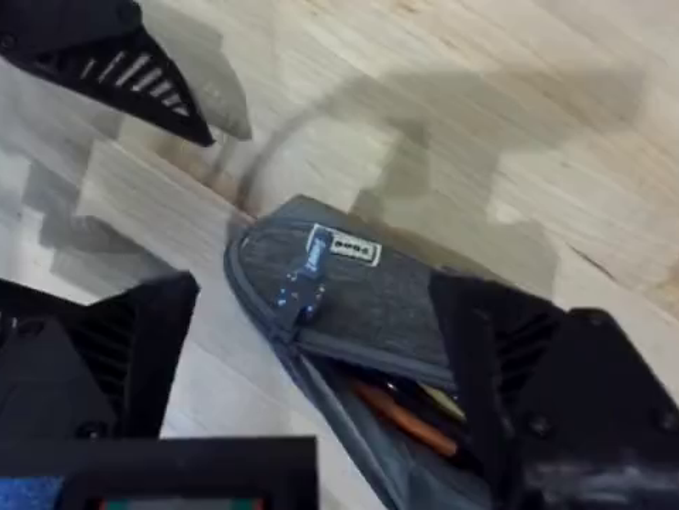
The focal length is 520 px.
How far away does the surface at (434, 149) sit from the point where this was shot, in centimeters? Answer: The depth is 29.3 centimeters.
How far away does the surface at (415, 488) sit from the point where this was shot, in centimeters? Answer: The depth is 25.1 centimeters.
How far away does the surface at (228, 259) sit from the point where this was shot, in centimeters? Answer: The depth is 25.4 centimeters.
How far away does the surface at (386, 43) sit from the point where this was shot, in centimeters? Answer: The depth is 28.3 centimeters.
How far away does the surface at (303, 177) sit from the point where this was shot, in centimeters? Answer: The depth is 30.2 centimeters.
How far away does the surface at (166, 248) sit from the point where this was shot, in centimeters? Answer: The depth is 31.9 centimeters.
